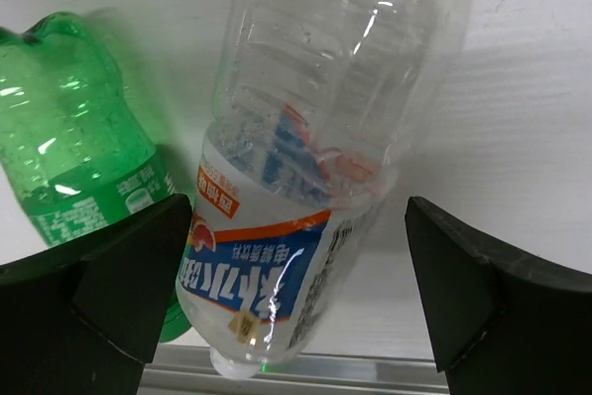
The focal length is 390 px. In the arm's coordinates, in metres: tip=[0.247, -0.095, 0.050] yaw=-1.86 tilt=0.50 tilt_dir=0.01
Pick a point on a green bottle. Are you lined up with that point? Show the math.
Green bottle: at (82, 166)
Going straight down, the gripper lands at: (295, 204)
Error right in the picture ~ -0.085 m
Error up in the picture ~ 0.012 m
Picture right, in the arm's axes = (cos(yaw), sin(yaw)) = (cos(-1.86), sin(-1.86)) = (-0.285, -0.958)
Picture up, in the arm's axes = (-sin(yaw), cos(yaw)) = (0.958, -0.285)
Move = error right * picture right + error up * picture up = -0.085 * (-0.285, -0.958) + 0.012 * (0.958, -0.285) = (0.036, 0.078) m
New position = tip + move = (0.247, -0.095) + (0.036, 0.078) = (0.283, -0.017) m
Distance to move = sqrt(0.036**2 + 0.078**2) = 0.086 m
Lined up (within 0.02 m)? 0.086 >= 0.02, so no
